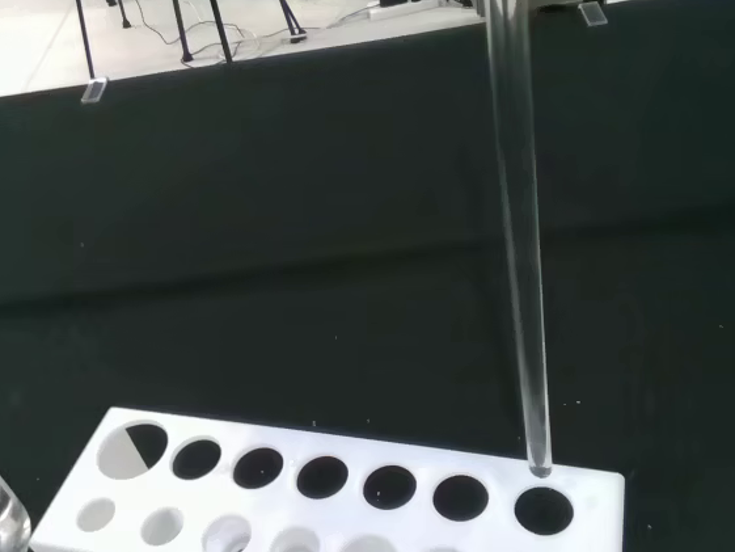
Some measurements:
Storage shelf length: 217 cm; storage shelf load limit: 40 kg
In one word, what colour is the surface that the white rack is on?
Black

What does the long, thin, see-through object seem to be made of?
It seems to be made of clear glass or plastic.

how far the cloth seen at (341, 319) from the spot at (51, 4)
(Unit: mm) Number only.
2830

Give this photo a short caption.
Clear tube above a white rack

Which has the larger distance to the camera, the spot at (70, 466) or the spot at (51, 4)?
spot at (51, 4)

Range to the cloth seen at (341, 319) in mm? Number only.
522

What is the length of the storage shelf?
217 cm

